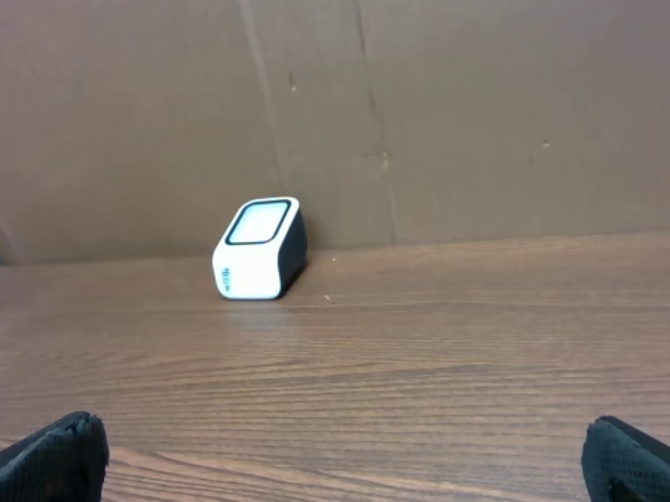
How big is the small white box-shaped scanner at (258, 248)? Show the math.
True size: about 11.3 cm
Endpoints: (216, 248), (306, 248)
Size in the image = 306 - 216 = 90 px
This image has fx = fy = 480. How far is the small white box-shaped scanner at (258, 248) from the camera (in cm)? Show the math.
Distance from the camera = focal length * true size / size in the image = 480 * 11.3 / 90 = 60.3 cm
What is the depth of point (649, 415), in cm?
32.1
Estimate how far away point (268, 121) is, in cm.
64.5
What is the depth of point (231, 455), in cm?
35.8
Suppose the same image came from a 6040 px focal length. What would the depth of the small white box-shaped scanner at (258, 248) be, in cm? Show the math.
Distance from the camera = focal length * true size / size in the image = 6040 * 11.3 / 90 = 758.4 cm
